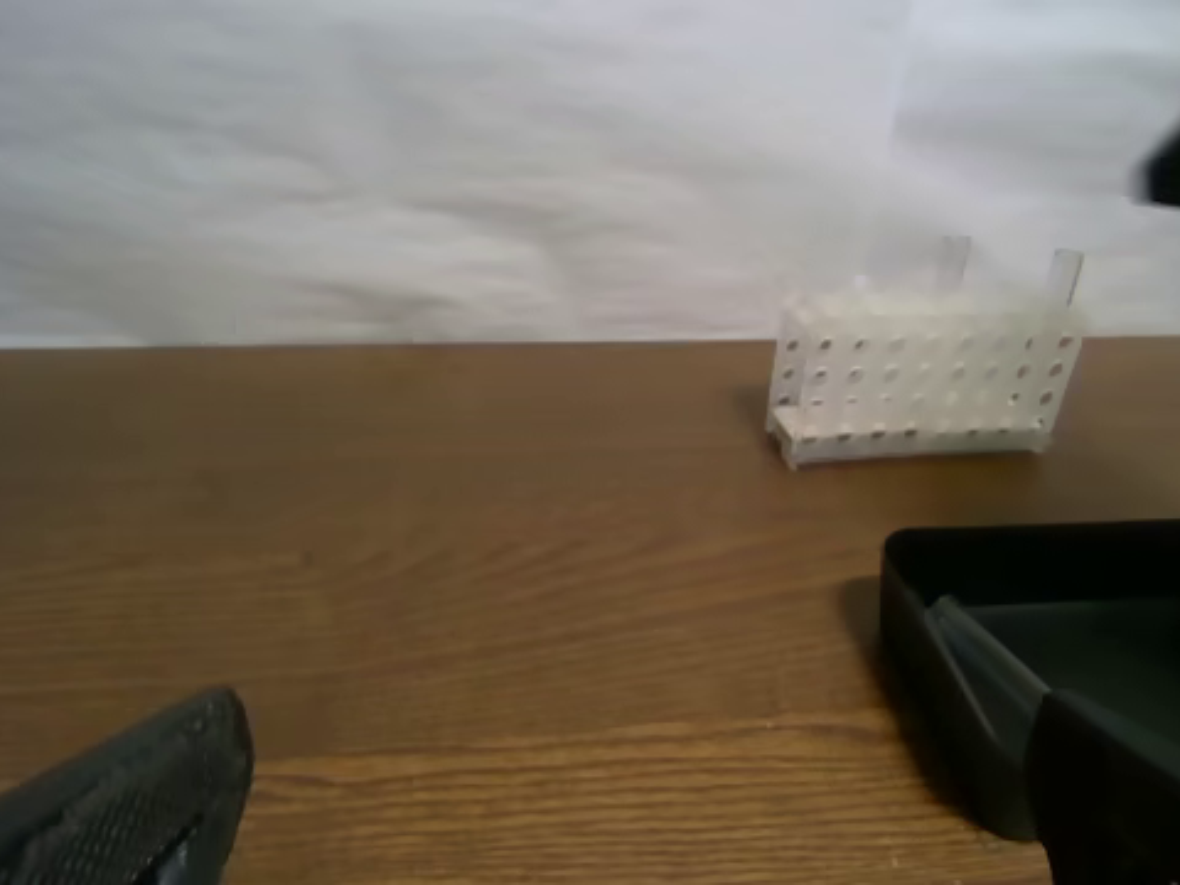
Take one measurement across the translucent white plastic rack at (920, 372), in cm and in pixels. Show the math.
Physical size ≈ 18.6 cm
Opposite edges: (775, 359), (1079, 338)
Size in the image = √((1079 - 775)² + (359 - 338)²) = 305 px
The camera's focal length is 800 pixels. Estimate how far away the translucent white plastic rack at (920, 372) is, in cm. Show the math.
Depth = focal length · physical size / size in the image = 800 · 18.6 / 305 = 48.8 cm
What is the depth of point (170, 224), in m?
0.554
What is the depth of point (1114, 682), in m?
0.341
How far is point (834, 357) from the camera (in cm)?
45.9
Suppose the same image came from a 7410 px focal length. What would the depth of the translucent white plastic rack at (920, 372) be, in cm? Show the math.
Depth = focal length · physical size / size in the image = 7410 · 18.6 / 305 = 451.9 cm
